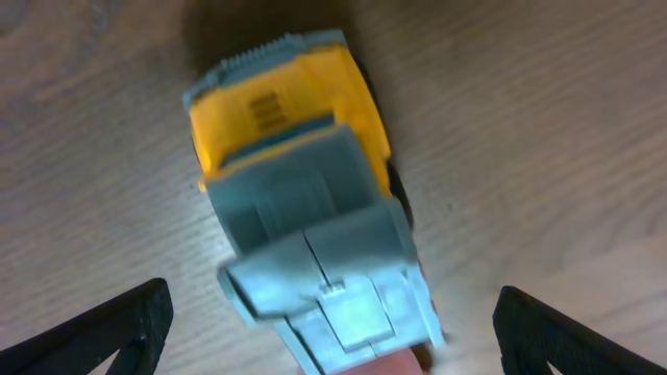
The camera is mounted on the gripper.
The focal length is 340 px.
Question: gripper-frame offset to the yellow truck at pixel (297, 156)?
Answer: 0.3 in to the left; 1.7 in up; 0.2 in forward

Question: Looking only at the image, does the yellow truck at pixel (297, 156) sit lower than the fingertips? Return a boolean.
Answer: False

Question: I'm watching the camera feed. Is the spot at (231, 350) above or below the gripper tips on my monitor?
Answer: Below

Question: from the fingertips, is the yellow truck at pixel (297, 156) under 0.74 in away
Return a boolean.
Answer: False

